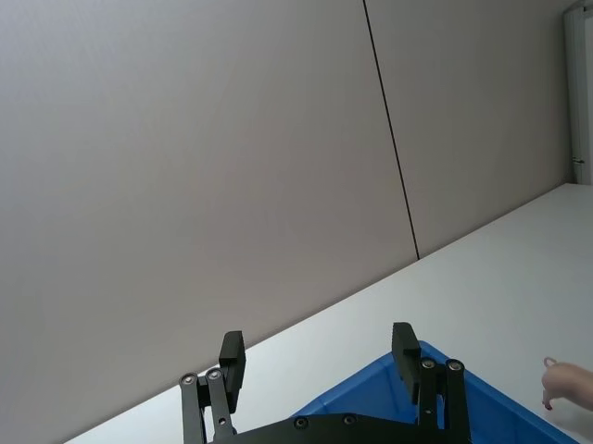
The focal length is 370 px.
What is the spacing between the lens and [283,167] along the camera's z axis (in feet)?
1.822

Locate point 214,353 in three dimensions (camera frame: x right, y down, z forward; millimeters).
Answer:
(-129, 212, 560)

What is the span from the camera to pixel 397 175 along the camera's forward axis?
63.8 centimetres

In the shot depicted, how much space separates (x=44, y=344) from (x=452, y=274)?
1.977 feet

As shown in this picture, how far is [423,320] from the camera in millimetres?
519

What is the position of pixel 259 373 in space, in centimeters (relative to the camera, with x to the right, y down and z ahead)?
(-5.4, 22.1, 51.2)

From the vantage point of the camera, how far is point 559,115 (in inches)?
29.75

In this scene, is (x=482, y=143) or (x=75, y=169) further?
(x=482, y=143)

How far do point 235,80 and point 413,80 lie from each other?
0.999 ft

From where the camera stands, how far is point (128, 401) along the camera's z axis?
20.48 inches

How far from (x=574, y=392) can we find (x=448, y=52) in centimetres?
54.2

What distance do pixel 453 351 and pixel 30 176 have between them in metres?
0.558

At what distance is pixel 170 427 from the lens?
46.0 cm

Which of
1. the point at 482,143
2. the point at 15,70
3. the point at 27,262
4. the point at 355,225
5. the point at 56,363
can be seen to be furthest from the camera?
the point at 482,143

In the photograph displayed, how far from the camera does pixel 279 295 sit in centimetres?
58.8

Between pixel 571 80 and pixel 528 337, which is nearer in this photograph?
pixel 528 337

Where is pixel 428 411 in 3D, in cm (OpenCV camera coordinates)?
(5.0, 7.4, 13.8)

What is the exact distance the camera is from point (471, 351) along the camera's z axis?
1.455 feet

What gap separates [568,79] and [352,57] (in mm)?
493

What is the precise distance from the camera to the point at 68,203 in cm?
45.4

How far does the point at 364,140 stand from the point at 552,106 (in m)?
0.451

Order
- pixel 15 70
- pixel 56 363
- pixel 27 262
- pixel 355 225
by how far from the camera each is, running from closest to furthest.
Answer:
pixel 15 70 → pixel 27 262 → pixel 56 363 → pixel 355 225

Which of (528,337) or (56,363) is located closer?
(528,337)
